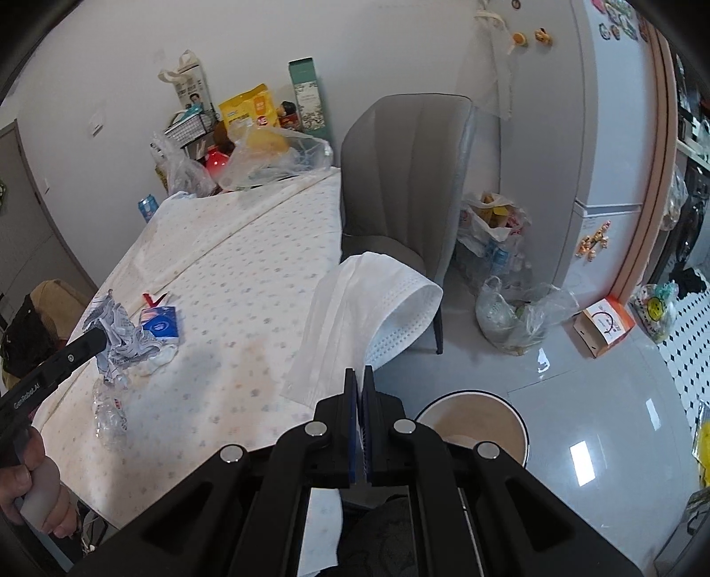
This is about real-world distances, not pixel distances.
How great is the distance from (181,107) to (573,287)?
1699 millimetres

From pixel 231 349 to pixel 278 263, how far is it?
0.141 m

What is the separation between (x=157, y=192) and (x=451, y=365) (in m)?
1.530

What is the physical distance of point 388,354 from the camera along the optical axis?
0.490ft

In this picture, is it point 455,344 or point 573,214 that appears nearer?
point 573,214

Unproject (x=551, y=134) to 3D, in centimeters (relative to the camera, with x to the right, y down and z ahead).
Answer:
(64.0, -55.3, 58.2)

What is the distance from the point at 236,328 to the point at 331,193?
0.341 metres

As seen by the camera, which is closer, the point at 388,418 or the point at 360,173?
the point at 388,418

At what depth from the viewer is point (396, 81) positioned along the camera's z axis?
76.5 cm

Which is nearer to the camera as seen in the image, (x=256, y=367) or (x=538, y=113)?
(x=256, y=367)

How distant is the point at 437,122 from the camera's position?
52.1 cm

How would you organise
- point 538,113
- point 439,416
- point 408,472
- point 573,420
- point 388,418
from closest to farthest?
point 408,472 → point 388,418 → point 439,416 → point 538,113 → point 573,420

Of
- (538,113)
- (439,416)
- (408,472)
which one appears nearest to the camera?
(408,472)

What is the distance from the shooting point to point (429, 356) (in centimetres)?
102.4

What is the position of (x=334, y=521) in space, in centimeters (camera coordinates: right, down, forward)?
(-1.7, 17.4, 16.8)

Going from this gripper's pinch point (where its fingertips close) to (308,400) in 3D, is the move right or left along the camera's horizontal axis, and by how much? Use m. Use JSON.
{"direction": "left", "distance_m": 0.027}

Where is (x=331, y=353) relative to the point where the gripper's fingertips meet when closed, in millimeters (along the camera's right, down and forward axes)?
(-13, -11, 10)

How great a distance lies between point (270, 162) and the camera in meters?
0.547

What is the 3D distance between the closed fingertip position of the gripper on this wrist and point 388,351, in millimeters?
28

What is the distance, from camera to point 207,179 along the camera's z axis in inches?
27.17

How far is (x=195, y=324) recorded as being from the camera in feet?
1.017

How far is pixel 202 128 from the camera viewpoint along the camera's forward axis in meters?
0.721

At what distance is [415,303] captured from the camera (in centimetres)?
14.6

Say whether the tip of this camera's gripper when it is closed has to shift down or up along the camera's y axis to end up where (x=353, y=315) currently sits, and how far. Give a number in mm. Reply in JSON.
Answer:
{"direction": "up", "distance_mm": 31}

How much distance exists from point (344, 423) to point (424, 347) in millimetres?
1019

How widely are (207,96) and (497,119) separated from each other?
46.68 inches

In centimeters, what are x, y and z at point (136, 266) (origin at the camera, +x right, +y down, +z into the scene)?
(-52.2, -9.2, 49.1)
